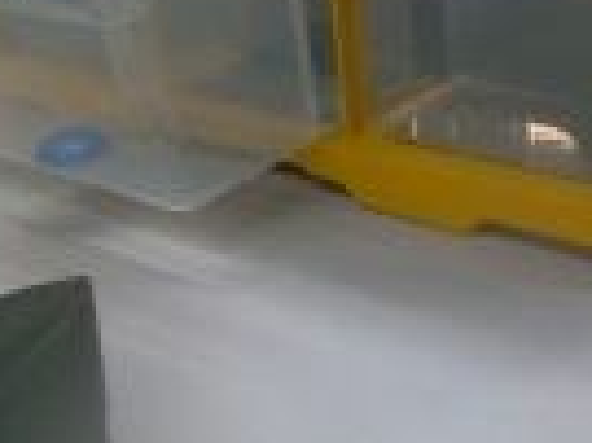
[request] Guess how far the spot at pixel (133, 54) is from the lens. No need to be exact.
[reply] 12 in
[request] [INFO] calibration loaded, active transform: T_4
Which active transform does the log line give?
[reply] The log line gives T_4 as the active transform.
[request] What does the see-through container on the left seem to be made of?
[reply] Clear plastic
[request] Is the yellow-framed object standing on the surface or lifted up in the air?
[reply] It is standing on the surface.
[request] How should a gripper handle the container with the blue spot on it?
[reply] Grip it gently, without squeezing hard
